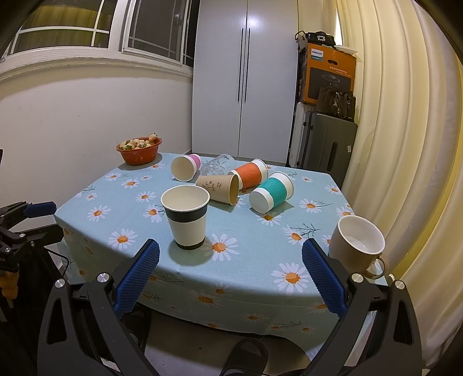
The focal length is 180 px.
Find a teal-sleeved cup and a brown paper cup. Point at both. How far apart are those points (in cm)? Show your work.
Teal-sleeved cup: at (277, 189), depth ~ 37.4 cm
Brown paper cup: at (222, 188), depth ~ 37.8 cm
Gap in the image plane ~ 11.8 cm
Depth gap = 37.8 - 37.4 = 0.4 cm
Distance = sqrt(gap in the image plane**2 + depth gap**2) = sqrt(11.8**2 + 0.4**2) = 11.8 cm
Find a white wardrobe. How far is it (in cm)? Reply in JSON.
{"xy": [245, 71], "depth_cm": 138.6}
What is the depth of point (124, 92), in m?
0.774
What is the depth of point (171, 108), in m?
1.339
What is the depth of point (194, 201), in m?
0.283
